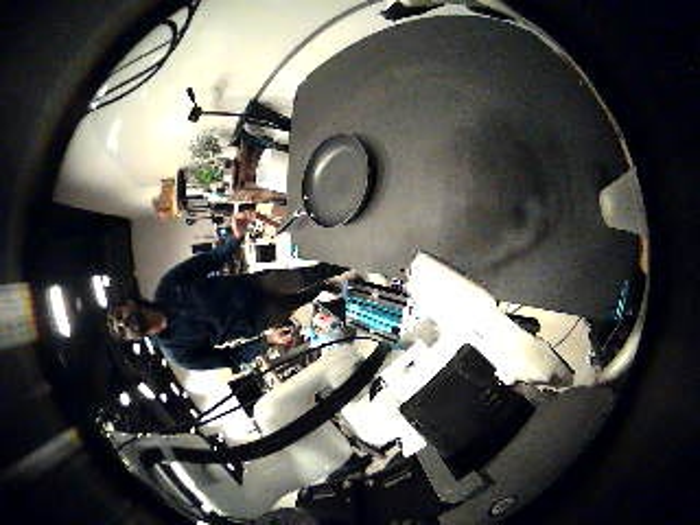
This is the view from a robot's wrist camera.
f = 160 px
Query: Looking at this photo, what's the depth of the dark round pan at (337,180) (centimeters)?
Result: Around 46.8 centimetres.
Query: I'm trying to figure out if pixel (381,307) or pixel (456,226) is closer to the camera. Which?
Result: I'd say pixel (456,226).
Query: If you measured straight from the dark round pan at (337,180) to pixel (348,176) with a ruler, what would you get (centimeters)?
Result: Just about 4.5 centimetres.
